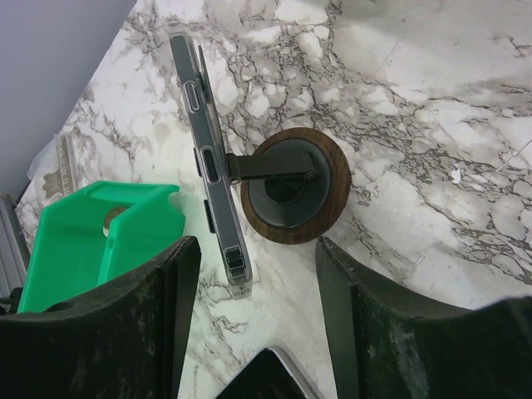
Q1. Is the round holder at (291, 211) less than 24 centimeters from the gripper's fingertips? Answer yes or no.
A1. yes

